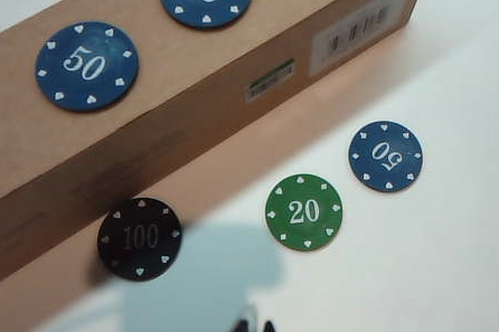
Question: How wide is the black chip @ (140, 233), so I know how far to open the claw?
Answer: 3.9 cm

